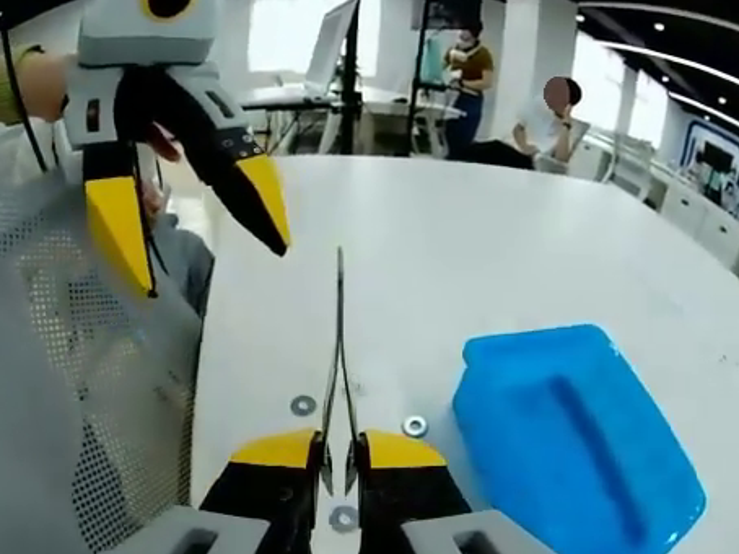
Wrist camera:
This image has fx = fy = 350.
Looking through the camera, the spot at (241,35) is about 312.1cm away.
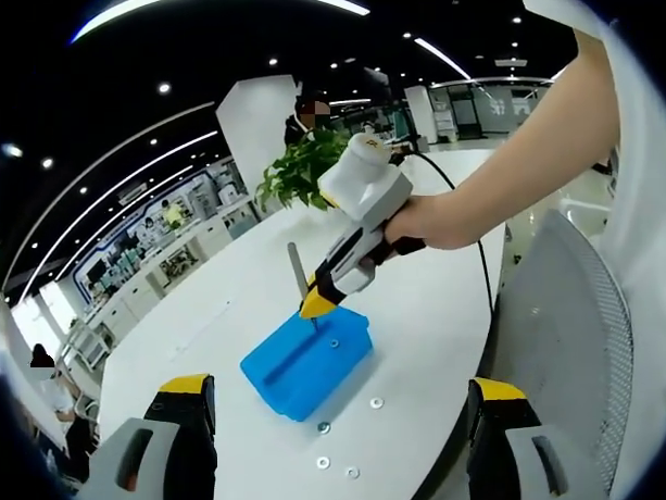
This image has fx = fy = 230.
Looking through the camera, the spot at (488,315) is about 26.1cm away.
